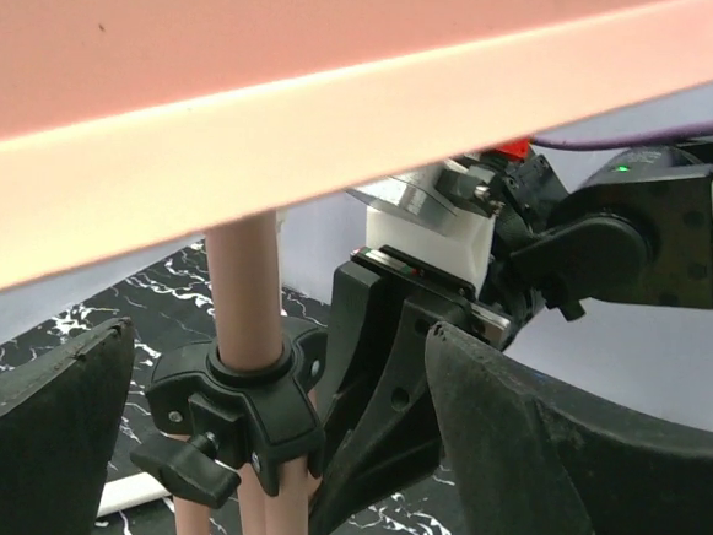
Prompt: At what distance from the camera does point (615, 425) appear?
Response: About 8.1 centimetres.

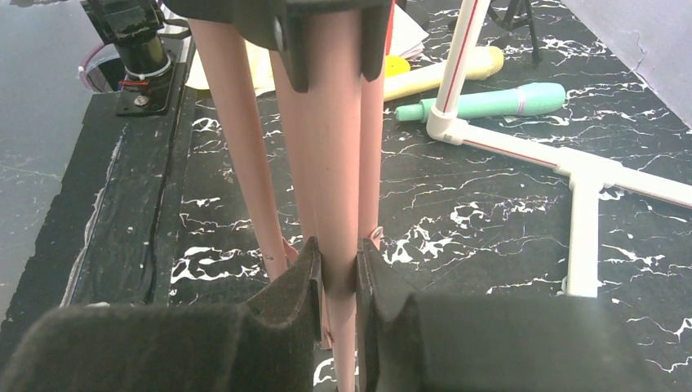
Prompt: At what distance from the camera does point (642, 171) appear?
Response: About 45.4 centimetres.

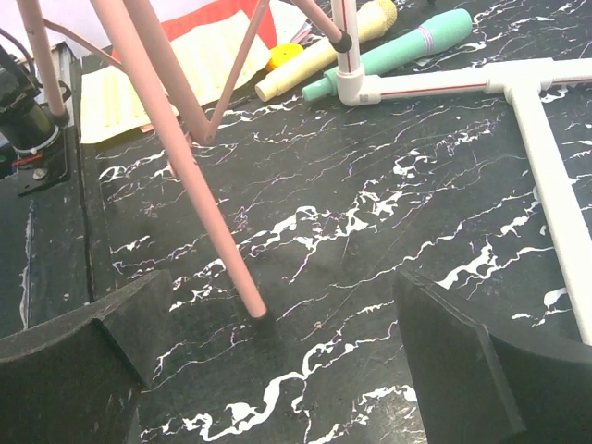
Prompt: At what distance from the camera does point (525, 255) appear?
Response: About 34.2 centimetres.

